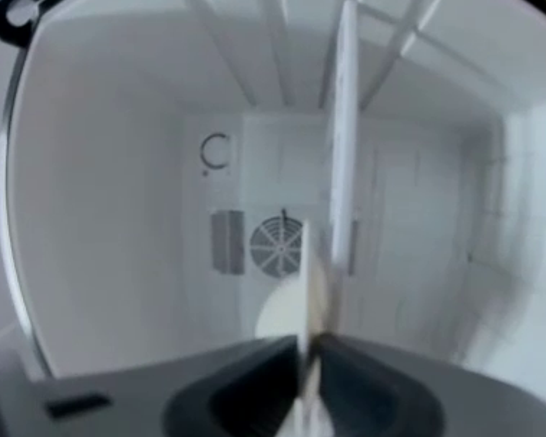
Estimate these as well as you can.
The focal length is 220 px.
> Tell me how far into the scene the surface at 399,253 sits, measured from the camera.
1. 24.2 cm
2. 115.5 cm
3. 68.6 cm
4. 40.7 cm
1
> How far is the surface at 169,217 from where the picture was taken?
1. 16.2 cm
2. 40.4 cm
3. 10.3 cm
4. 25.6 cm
4
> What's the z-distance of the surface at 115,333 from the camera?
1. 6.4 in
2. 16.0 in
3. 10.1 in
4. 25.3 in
1
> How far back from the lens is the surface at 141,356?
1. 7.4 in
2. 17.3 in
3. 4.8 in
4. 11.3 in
1
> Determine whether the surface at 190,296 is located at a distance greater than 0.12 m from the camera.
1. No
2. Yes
2
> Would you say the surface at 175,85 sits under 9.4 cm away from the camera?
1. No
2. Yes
1
